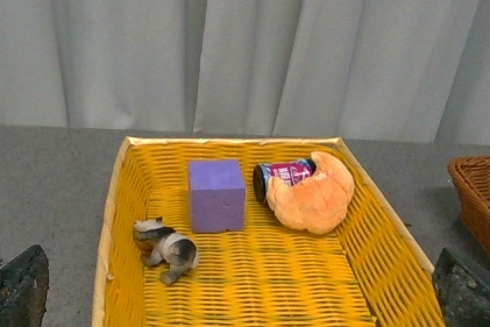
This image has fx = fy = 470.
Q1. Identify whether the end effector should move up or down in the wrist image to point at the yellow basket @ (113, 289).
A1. Move the hand down.

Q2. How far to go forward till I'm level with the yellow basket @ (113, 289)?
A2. 20.1 cm from the fingertips.

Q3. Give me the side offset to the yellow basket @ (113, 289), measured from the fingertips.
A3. Approximately 7.4 cm to the left.

